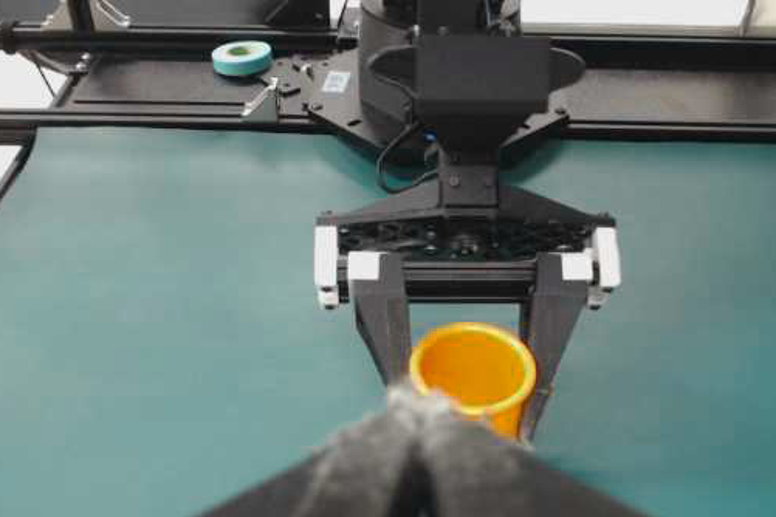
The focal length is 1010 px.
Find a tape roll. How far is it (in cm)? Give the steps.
Position in the image: (239, 58)
Endpoints: (211, 59), (273, 59)
Span in pixels = 273 − 211 = 62 px
True span ≈ 3.7 cm
Distance = focal length × true span ÷ span in pixels = 1010 × 3.7 ÷ 62 = 60.3 cm
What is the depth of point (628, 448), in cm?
37.2
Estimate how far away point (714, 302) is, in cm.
44.2
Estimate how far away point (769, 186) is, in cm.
52.2
